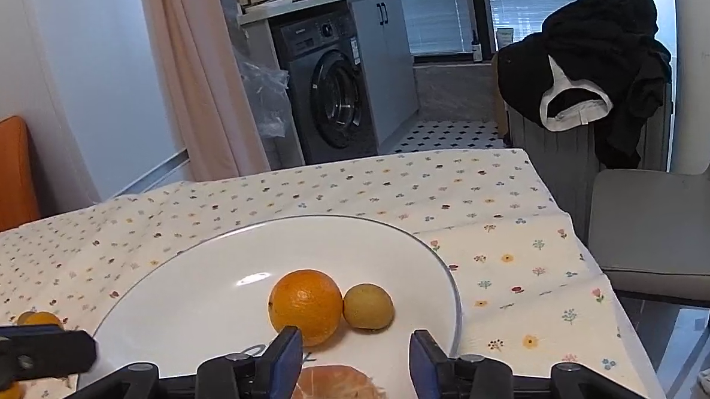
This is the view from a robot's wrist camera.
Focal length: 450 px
1. Scanning this image right to left, as in Arabic, would you reach the white plate @ (199, 307) before or after the centre?
after
2. Suppose a robot drags the white plate @ (199, 307) a little to the right. Relative to the image, is that away from the centre or toward the centre?
toward the centre
